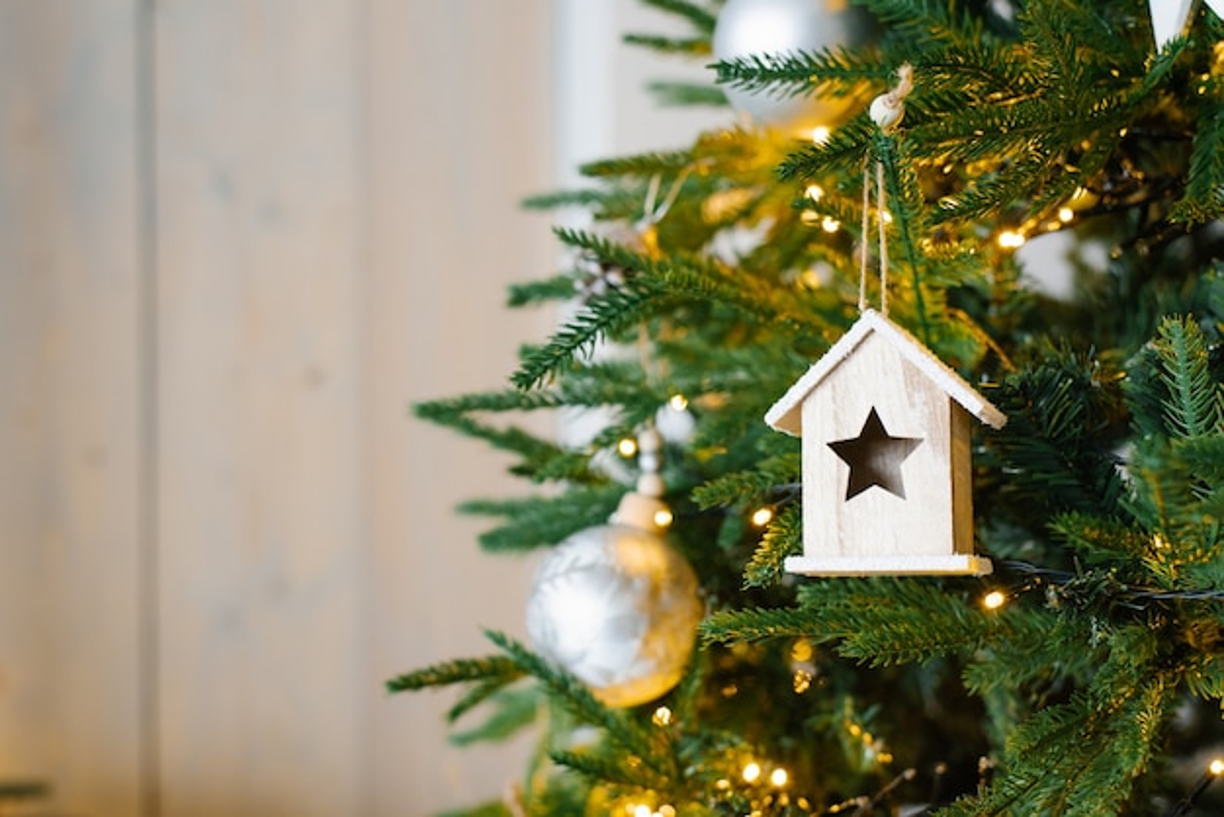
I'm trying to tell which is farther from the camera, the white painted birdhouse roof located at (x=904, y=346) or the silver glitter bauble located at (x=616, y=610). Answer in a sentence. Between the white painted birdhouse roof located at (x=904, y=346) and the silver glitter bauble located at (x=616, y=610), the greater distance from the camera belongs to the silver glitter bauble.
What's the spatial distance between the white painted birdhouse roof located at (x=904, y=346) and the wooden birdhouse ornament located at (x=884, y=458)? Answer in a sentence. The distance from the white painted birdhouse roof located at (x=904, y=346) to the wooden birdhouse ornament located at (x=884, y=458) is 3.9 centimetres.
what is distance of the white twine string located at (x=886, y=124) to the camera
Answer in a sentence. The estimated depth of the white twine string located at (x=886, y=124) from the camera is 59.7 centimetres.
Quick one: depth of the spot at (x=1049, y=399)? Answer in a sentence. From the lens, the spot at (x=1049, y=399) is about 62.6 centimetres away.
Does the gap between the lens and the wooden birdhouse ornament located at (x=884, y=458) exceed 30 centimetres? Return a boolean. True
